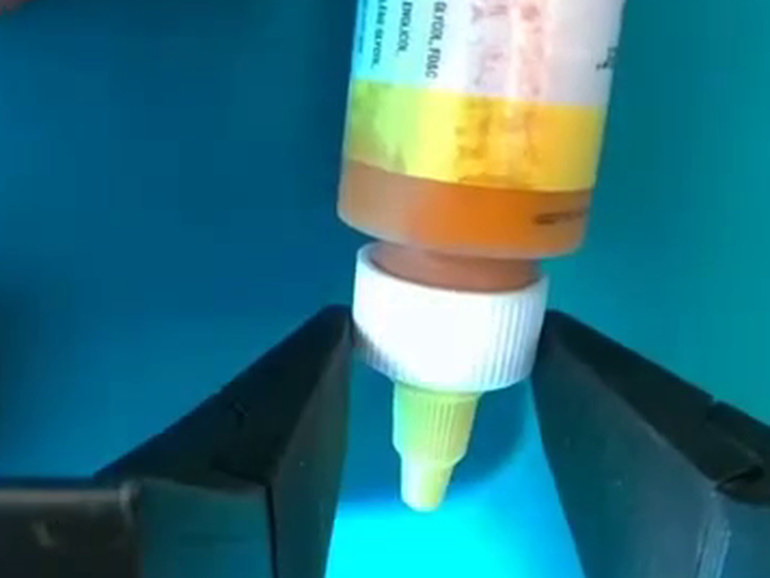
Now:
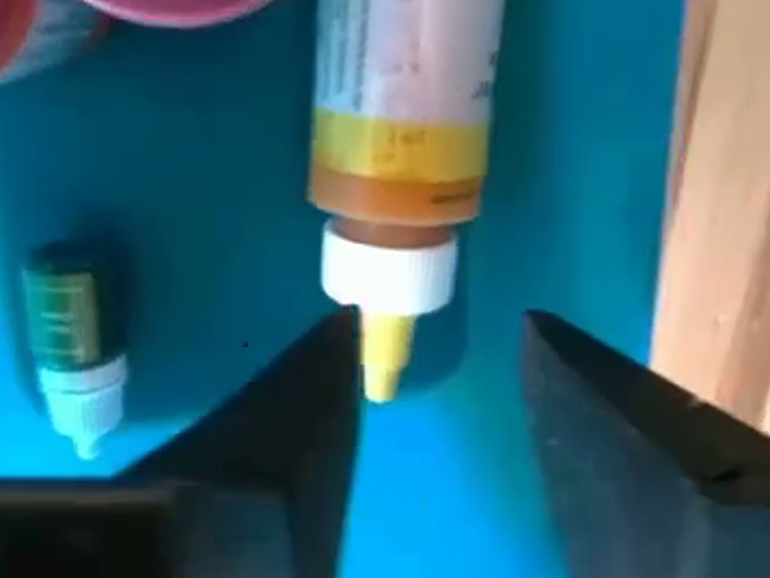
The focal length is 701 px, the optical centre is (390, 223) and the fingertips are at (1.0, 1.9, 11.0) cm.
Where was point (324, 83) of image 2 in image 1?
[375, 37]
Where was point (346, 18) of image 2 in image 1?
out of view
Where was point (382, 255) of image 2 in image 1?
[450, 302]
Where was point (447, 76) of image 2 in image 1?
[576, 27]
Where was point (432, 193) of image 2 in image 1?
[537, 207]
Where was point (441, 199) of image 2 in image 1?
[548, 218]
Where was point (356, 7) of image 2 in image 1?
out of view
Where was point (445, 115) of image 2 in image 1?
[569, 88]
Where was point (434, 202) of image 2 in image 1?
[537, 222]
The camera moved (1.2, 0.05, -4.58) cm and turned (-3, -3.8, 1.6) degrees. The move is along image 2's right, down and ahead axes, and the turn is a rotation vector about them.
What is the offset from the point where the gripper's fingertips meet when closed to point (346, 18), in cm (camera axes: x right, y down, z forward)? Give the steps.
Same point in image 1: out of view, so can't triangulate
Estimated depth ≈ 11.0 cm
Right of the camera = (x − centre x) × depth / focal length = (346 − 390) × 11.0 / 701 = -0.7 cm
Down from the camera = (y − centre y) × depth / focal length = (18 − 223) × 11.0 / 701 = -3.2 cm
Offset = (right, down, depth) − fingertips = (-0.7, -3.2, 11.0) − (1.0, 1.9, 11.0) = (-1.7, -5.1, 0.0) cm
Between the fingers? no
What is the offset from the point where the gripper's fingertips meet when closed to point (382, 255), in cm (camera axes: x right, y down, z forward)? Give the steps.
Same point in image 1: (450, 302)
Lens distortion: small
Corrected for the turn = (450, 302) rotated by (3, 3.8, -1.6) degrees = (498, 263)
Disparity in x = 498 − 382 = 116 px
Pixels from centre = 498 − 390 = 108 px
Depth = (focal length × move right − pixels from centre × move ahead) / disparity = (701 × 1.2 − 108 × (-4.58)) / 116 = (841.2 − (-494.64)) / 116 = 1335.84 / 116 = 11.5 cm
Right of the camera = (x − centre x) × depth / focal length = (382 − 390) × 11.5 / 701 = -0.1 cm
Down from the camera = (y − centre y) × depth / focal length = (255 − 223) × 11.5 / 701 = 0.5 cm
Offset = (right, down, depth) − fingertips = (-0.1, 0.5, 11.5) − (1.0, 1.9, 11.0) = (-1.1, -1.4, 0.5) cm
Between the fingers? maybe
